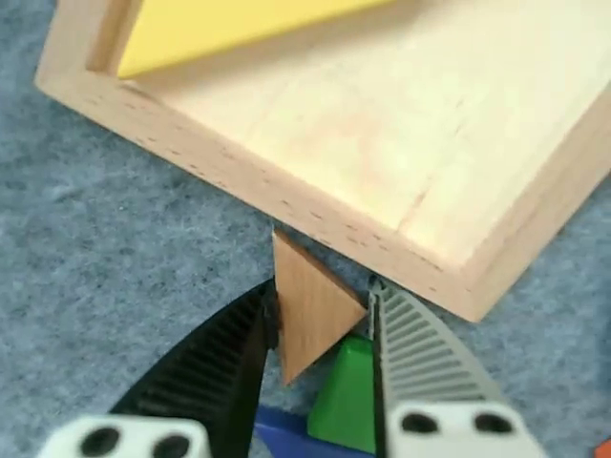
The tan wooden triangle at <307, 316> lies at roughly 118 millimeters from the camera.
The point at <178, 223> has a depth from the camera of 118 millimeters.
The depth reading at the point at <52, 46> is 101 millimeters.
